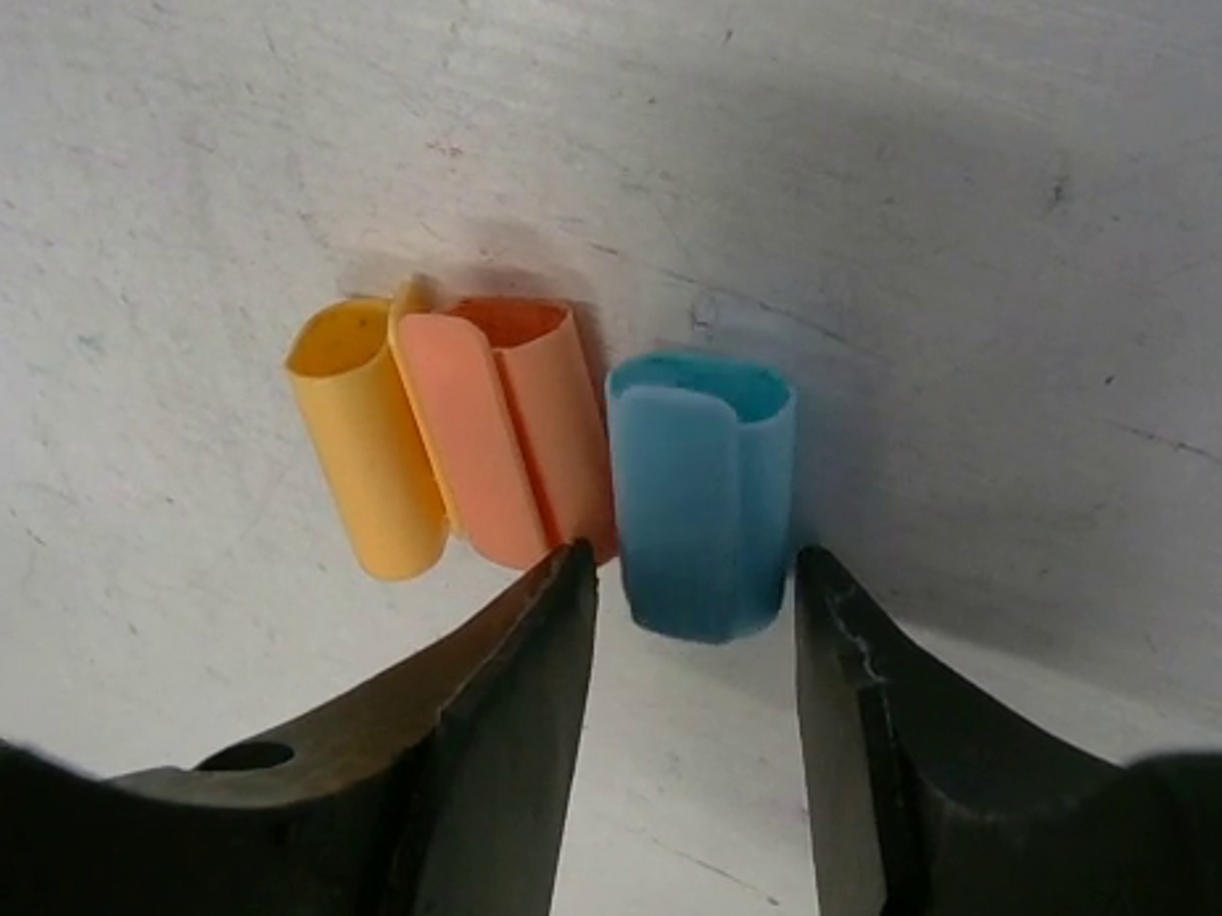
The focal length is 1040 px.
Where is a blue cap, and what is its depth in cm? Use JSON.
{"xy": [698, 421], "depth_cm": 12.4}
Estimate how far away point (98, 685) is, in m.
0.311
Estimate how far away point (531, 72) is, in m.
0.122
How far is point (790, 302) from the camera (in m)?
0.125
